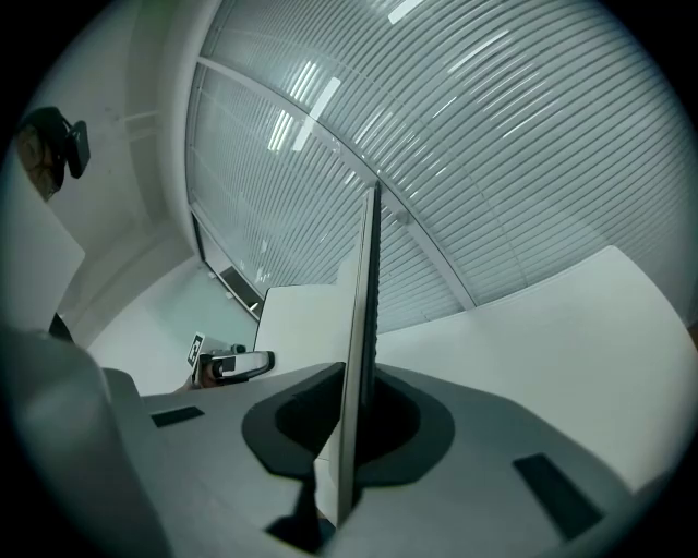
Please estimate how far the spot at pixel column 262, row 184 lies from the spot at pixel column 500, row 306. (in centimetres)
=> 103.1
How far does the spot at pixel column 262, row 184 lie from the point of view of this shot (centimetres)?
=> 67.5
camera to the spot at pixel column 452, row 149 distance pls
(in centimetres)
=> 29.7
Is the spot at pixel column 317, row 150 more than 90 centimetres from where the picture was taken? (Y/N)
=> N
